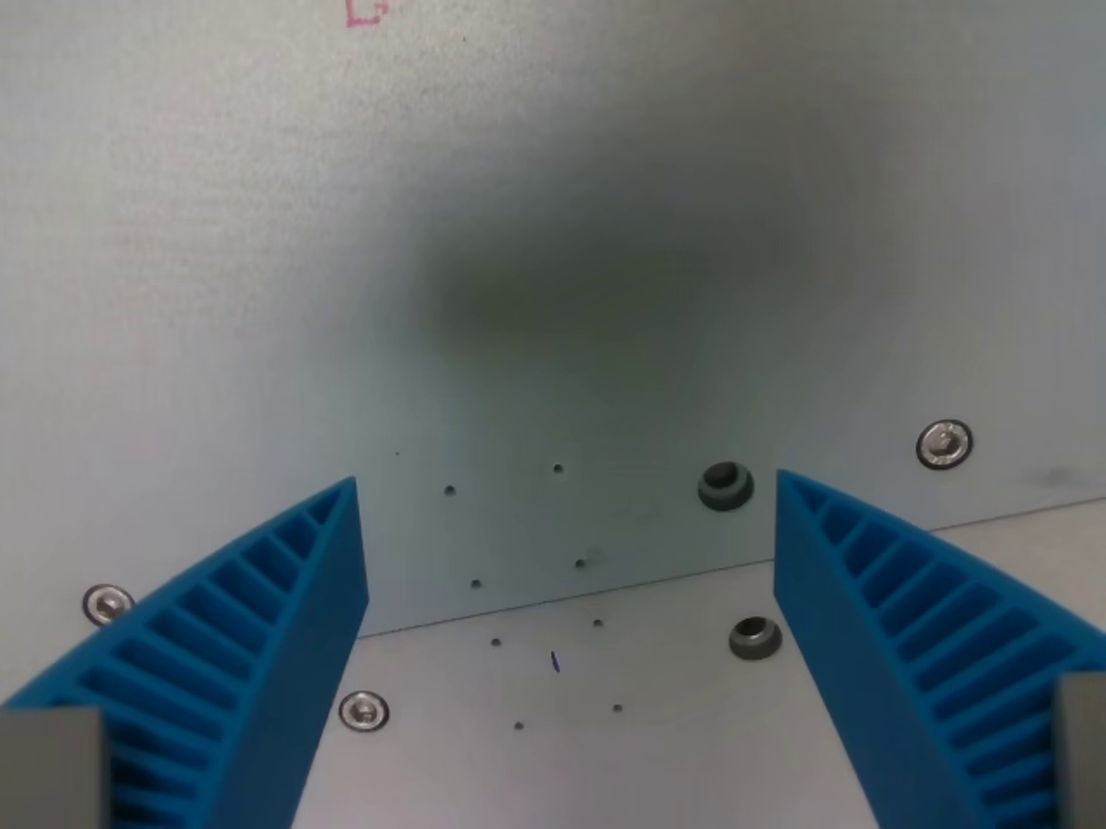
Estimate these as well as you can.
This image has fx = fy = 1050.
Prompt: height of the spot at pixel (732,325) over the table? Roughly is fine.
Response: 0 cm.

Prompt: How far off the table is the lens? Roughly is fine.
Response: 31 cm.

